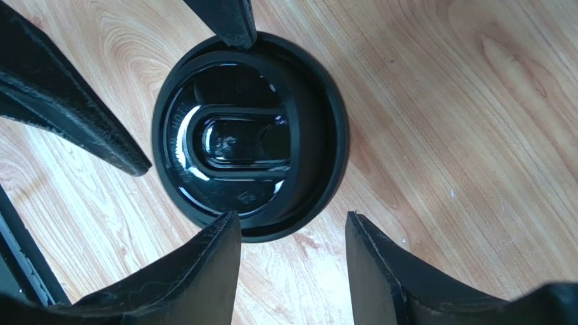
Prompt: I want to know how far the lid at (249,143) is from pixel (435,43). Use m. Digits only.
Response: 0.135

Prompt: I want to know how far pixel (472,40) is from pixel (231,297). Use m. Digits only.
Response: 0.190

Prompt: I want to know how far pixel (367,281) is from pixel (121,85). Use m. Digits only.
Response: 0.260

Prompt: I want to know how far pixel (290,138) is from pixel (37,241). Use m. Digits only.
Response: 0.291

Prompt: Where along the depth axis is pixel (472,40), counting from the camera, in m? Digits only.
Response: 0.226

Prompt: camera-to-pixel (37,241) minus camera-to-pixel (435,43), in m? Digits only.
Response: 0.106

Prompt: How far does the lid at (249,143) lie from the point of view of this shot, in m? Digits only.
Response: 0.162

